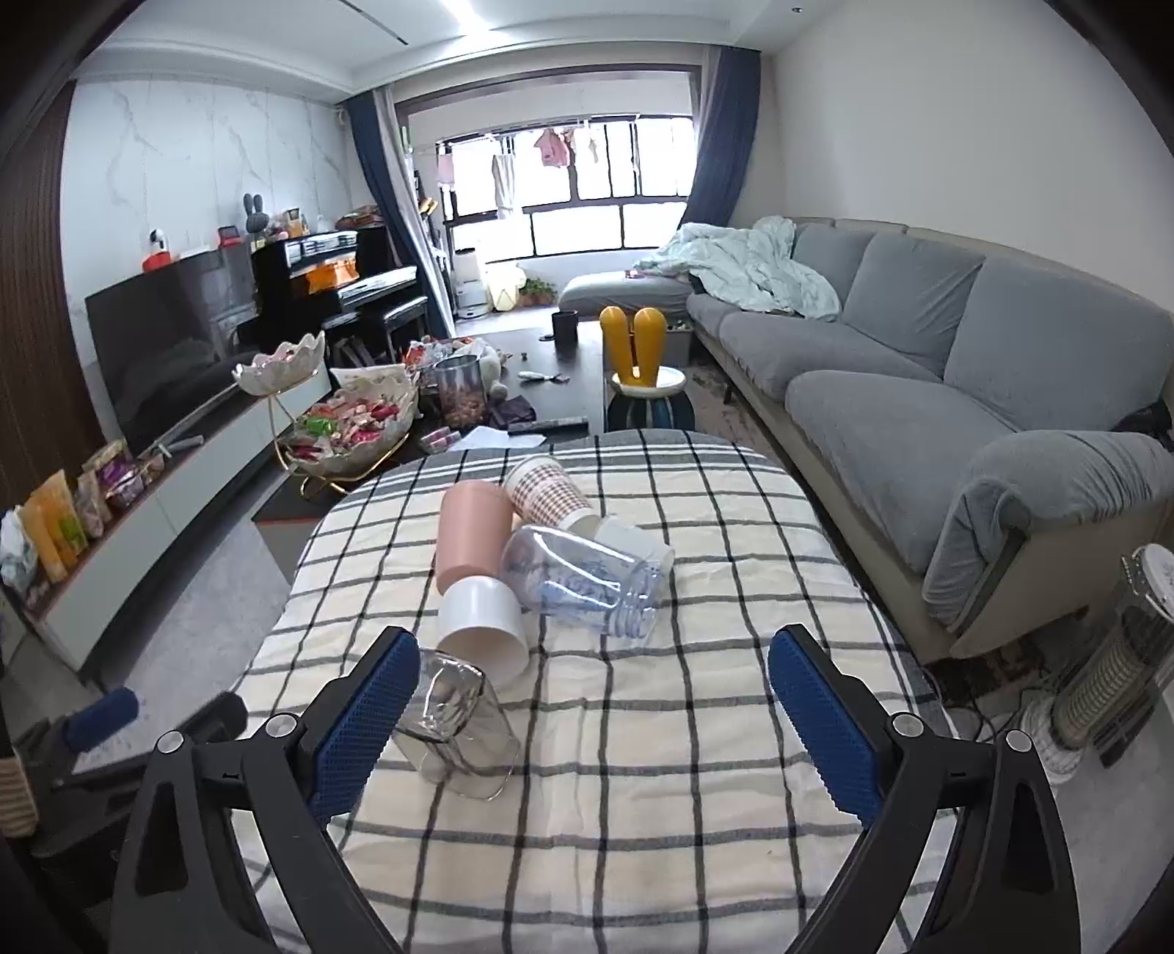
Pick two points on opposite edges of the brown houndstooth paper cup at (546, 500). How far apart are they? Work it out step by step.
Real size ≈ 5.8 cm
Edge pixels: (524, 518), (572, 481)
Size in the image = √((572 - 524)² + (518 - 481)²) = 61 px
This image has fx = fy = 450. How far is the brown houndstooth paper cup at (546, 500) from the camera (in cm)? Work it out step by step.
Distance from the camera = focal length · real size / size in the image = 450 · 5.8 / 61 = 42.8 cm
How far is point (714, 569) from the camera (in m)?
0.405
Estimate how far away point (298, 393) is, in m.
1.861
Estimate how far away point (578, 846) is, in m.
0.215
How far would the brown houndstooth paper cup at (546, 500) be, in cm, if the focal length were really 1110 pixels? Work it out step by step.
Distance from the camera = focal length · real size / size in the image = 1110 · 5.8 / 61 = 105.5 cm
